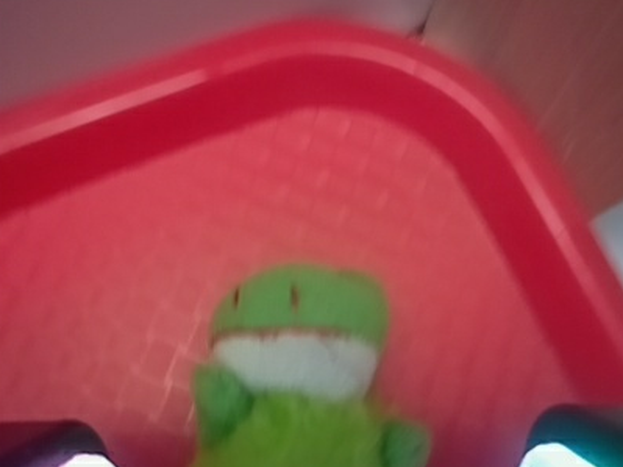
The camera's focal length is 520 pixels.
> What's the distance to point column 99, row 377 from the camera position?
10.4cm
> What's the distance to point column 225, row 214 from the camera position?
12.0cm
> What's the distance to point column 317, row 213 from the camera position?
12.4cm
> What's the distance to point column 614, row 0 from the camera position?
9.7cm
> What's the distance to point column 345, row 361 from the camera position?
8.8cm
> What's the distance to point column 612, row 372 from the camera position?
11.1cm
